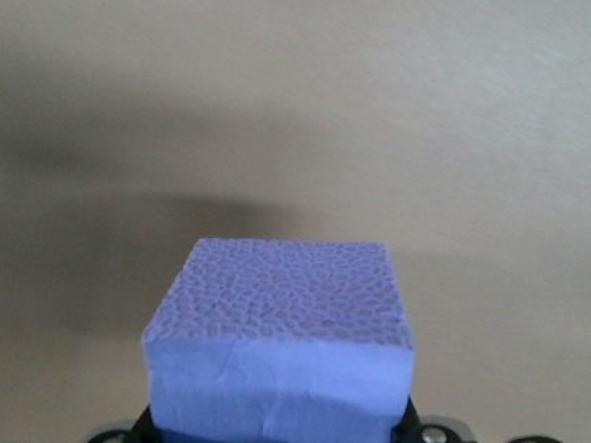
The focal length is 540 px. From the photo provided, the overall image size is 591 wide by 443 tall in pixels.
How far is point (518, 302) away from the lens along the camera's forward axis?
0.841 ft

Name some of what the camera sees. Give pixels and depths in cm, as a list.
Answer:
- purple block [277,367]: 11.0 cm

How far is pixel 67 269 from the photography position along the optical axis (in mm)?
262

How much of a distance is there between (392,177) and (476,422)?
133mm

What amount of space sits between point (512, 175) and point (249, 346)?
0.18 meters

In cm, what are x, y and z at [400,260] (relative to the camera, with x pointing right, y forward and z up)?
(5.0, 25.4, -1.9)

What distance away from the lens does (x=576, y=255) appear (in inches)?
9.83

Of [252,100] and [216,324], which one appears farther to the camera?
[252,100]

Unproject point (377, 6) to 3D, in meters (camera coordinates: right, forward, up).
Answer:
(0.036, 0.228, 0.095)

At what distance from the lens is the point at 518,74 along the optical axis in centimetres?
23.2

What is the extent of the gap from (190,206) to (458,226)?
0.13m

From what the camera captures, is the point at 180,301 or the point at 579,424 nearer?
the point at 180,301

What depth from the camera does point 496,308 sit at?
257mm

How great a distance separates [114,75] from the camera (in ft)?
0.79

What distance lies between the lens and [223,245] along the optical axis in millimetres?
156

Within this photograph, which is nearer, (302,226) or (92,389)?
(302,226)

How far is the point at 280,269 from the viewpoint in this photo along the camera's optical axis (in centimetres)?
14.3
